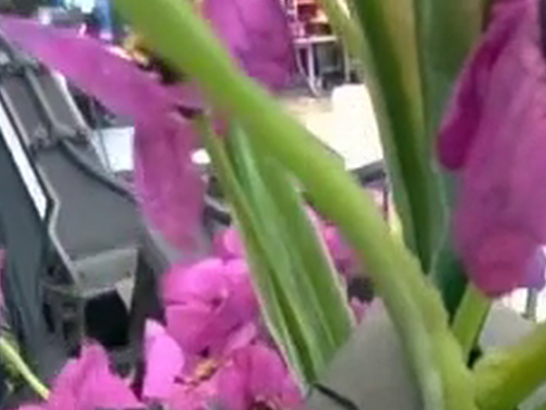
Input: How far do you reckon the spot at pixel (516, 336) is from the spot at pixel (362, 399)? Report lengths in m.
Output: 0.022 m
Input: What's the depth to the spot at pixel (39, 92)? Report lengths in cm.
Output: 48.1 cm
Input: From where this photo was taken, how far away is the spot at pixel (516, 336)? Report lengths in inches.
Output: 3.3 in
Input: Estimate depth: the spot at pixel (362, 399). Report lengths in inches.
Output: 2.8 in
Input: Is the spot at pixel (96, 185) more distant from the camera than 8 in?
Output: Yep
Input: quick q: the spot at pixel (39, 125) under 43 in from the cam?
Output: Yep
